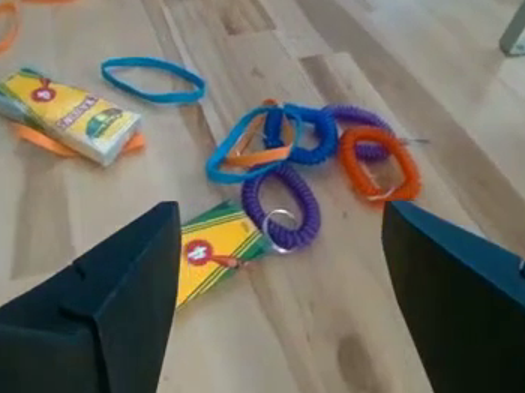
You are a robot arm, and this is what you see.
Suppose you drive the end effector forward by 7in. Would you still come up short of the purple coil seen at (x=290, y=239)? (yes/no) no
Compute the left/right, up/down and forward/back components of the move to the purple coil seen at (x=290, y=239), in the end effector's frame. right: 0.5in, down: 3.6in and forward: 5.2in
